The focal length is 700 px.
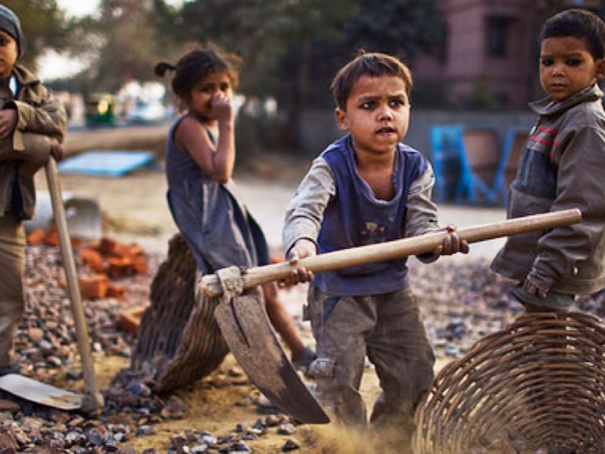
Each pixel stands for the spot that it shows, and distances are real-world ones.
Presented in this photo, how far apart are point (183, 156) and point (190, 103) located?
280 millimetres

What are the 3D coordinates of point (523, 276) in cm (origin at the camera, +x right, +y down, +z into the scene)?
(91, 20, 286)

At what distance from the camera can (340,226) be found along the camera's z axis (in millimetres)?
2693

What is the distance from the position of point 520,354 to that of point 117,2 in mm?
32933

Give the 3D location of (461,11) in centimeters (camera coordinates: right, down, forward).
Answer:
(463, -624, 2036)

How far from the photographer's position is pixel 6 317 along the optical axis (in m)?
3.50

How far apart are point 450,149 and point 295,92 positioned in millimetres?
9425

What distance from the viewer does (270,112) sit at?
22.1 m

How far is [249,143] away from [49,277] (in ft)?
43.1

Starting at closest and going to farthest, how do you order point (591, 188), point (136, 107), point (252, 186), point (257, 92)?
point (591, 188), point (252, 186), point (257, 92), point (136, 107)

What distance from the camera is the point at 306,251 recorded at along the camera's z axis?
2285 mm

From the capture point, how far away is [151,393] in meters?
3.44

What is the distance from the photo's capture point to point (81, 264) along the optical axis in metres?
6.10

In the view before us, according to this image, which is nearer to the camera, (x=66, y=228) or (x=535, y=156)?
(x=535, y=156)

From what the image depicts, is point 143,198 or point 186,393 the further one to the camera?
point 143,198

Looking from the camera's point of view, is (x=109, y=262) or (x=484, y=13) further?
(x=484, y=13)

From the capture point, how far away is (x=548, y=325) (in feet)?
9.17

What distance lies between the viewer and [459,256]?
7.67 m

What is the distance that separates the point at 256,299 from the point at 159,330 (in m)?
1.59

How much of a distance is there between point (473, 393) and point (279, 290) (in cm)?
348

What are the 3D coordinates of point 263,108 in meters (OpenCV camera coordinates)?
(-1.18, -3.60, 21.43)

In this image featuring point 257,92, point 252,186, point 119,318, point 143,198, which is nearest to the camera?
point 119,318

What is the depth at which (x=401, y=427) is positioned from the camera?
2892 mm
